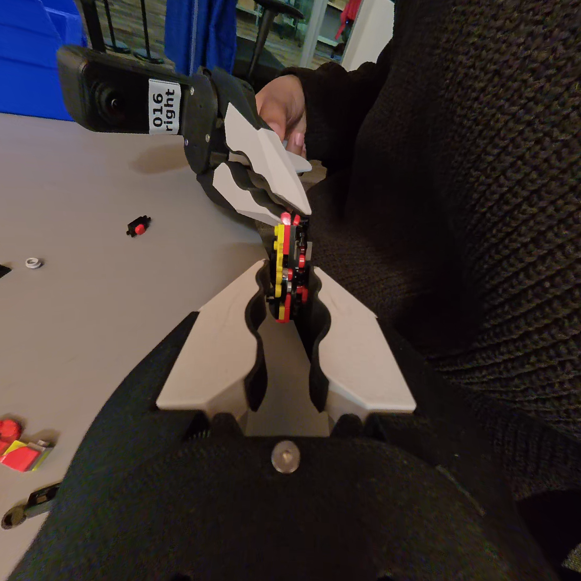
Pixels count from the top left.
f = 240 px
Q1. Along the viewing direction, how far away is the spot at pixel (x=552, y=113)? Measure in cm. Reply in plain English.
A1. Seen from the camera, the spot at pixel (x=552, y=113) lies at a depth of 11.2cm.

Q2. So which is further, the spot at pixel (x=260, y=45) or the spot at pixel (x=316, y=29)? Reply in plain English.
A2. Depth comparison of the spot at pixel (x=260, y=45) and the spot at pixel (x=316, y=29): the farther is the spot at pixel (x=316, y=29).

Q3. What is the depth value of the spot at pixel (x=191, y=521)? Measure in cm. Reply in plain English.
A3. Seen from the camera, the spot at pixel (x=191, y=521) lies at a depth of 4.2cm.

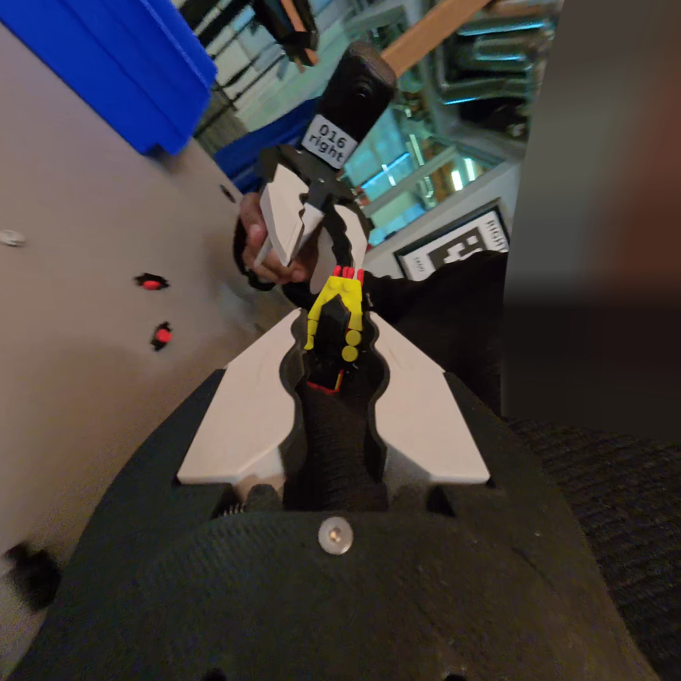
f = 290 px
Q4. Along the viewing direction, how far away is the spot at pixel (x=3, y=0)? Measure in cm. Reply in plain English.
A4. Seen from the camera, the spot at pixel (x=3, y=0) lies at a depth of 21.9cm.

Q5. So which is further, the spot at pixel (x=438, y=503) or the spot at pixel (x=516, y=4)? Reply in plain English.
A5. Depth comparison of the spot at pixel (x=438, y=503) and the spot at pixel (x=516, y=4): the farther is the spot at pixel (x=516, y=4).

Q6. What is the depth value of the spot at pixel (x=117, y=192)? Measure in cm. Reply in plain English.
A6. Seen from the camera, the spot at pixel (x=117, y=192) lies at a depth of 24.1cm.

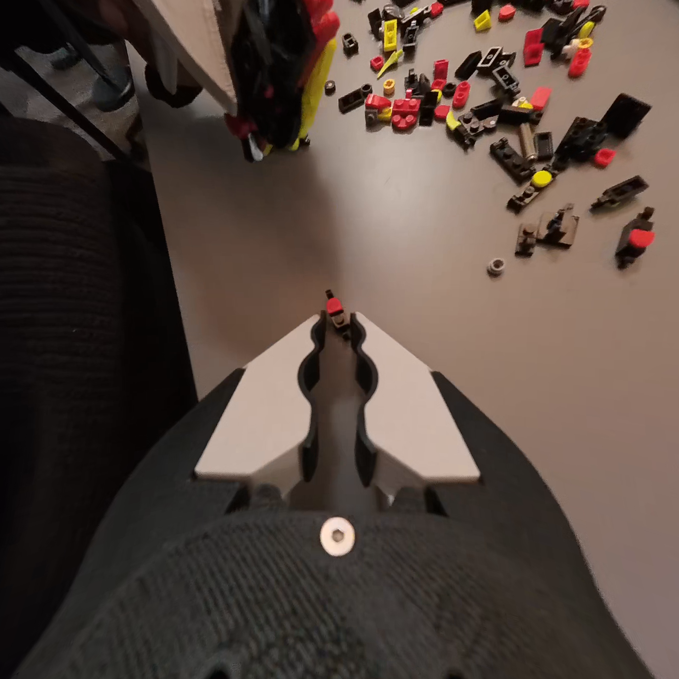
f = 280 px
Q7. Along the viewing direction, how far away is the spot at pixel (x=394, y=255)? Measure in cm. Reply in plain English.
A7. Seen from the camera, the spot at pixel (x=394, y=255) lies at a depth of 16.1cm.

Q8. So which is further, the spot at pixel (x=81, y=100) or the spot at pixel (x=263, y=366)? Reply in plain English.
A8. Depth comparison of the spot at pixel (x=81, y=100) and the spot at pixel (x=263, y=366): the farther is the spot at pixel (x=81, y=100).

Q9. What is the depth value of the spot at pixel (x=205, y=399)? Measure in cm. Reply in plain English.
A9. Seen from the camera, the spot at pixel (x=205, y=399) lies at a depth of 8.3cm.

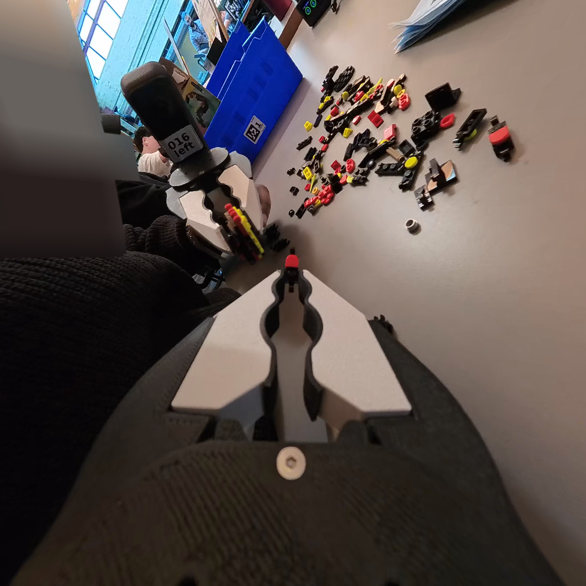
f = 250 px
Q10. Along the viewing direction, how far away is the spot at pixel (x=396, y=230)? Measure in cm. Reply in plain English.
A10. Seen from the camera, the spot at pixel (x=396, y=230) lies at a depth of 17.1cm.

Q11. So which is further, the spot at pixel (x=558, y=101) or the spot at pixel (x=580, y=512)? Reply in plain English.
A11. Depth comparison of the spot at pixel (x=558, y=101) and the spot at pixel (x=580, y=512): the farther is the spot at pixel (x=558, y=101).

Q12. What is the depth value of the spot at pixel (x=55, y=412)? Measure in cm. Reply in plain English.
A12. Seen from the camera, the spot at pixel (x=55, y=412) lies at a depth of 14.3cm.

